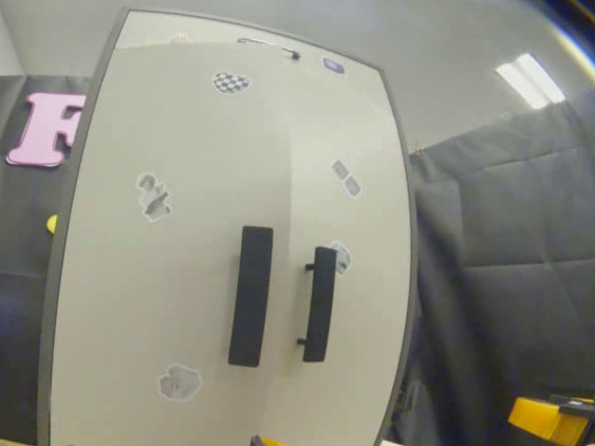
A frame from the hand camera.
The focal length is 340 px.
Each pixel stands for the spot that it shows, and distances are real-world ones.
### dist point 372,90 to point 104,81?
approx. 525 mm

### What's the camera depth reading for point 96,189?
approx. 345 mm

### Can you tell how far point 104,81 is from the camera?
approx. 409 mm

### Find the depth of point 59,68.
approx. 2035 mm

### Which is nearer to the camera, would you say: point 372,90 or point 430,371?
point 372,90

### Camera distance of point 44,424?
approx. 236 mm

